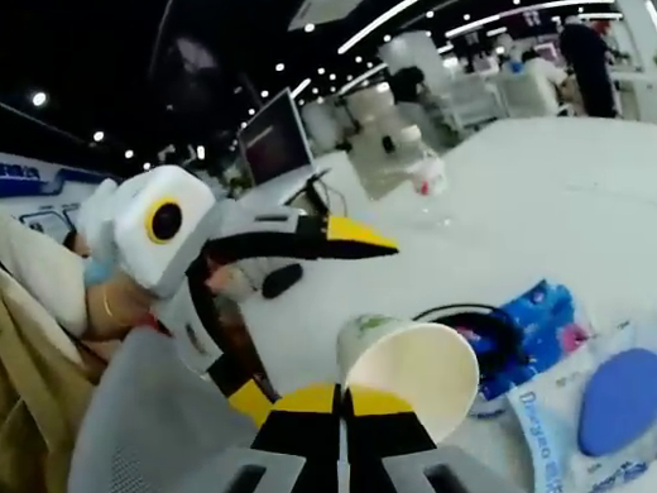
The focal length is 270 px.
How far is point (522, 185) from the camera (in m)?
0.413
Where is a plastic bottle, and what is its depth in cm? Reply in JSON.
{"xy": [427, 178], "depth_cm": 39.2}
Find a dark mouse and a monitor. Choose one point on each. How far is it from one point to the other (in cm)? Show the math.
Dark mouse: pixel (279, 279), depth ≈ 52.4 cm
Monitor: pixel (273, 134), depth ≈ 68.1 cm
Gap across the image ≈ 41.1 cm
Depth gap = 68.1 − 52.4 = 15.7 cm
Distance = √(gap across the image² + depth gap²) = √(41.1² + 15.7²) = 44.0 cm
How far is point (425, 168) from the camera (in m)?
0.387
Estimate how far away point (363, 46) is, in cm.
374.4
